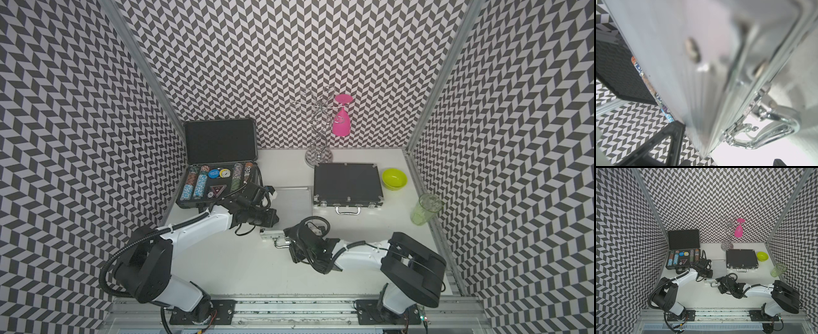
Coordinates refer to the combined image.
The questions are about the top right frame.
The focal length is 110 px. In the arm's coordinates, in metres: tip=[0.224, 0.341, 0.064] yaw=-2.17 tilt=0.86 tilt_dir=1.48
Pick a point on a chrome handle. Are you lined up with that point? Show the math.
Chrome handle: pixel (773, 133)
Where the gripper would land if it went straight down: (764, 118)
Offset right in the picture ≈ 0.016 m
Offset up in the picture ≈ -0.006 m
Picture right, in the arm's axes = (cos(yaw), sin(yaw)) = (cos(-2.17), sin(-2.17)) = (-0.564, -0.826)
Picture up, in the arm's axes = (-sin(yaw), cos(yaw)) = (0.826, -0.564)
Move = offset right × picture right + offset up × picture up = 0.016 × (-0.564, -0.826) + (-0.006) × (0.826, -0.564) = (-0.014, -0.010) m
Target = tip + move = (0.224, 0.341) + (-0.014, -0.010) = (0.210, 0.331) m
Distance to move = √((-0.014)² + (-0.010)²) = 0.017 m
Lined up (within 0.02 m)? 0.017 < 0.02, so yes
